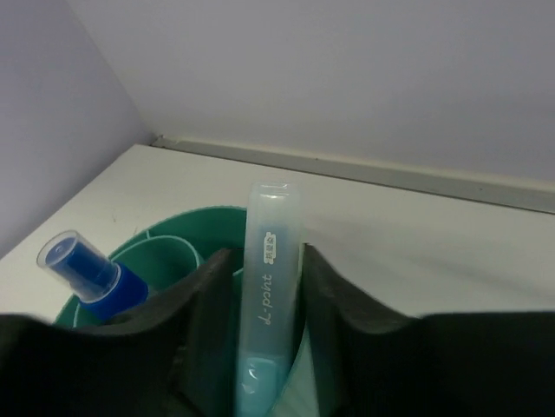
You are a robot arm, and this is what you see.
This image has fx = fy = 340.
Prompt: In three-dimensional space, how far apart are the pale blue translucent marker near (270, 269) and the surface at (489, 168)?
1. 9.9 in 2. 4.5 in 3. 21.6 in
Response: 1

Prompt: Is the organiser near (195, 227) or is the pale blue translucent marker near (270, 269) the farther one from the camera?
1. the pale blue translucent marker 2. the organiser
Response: 2

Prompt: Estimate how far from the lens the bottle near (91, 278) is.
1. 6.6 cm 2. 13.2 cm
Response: 2

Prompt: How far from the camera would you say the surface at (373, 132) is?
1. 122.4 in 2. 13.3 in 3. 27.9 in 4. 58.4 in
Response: 2

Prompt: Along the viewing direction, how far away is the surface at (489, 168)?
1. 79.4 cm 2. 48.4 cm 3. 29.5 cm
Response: 3

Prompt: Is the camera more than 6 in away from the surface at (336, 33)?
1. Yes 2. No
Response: 1

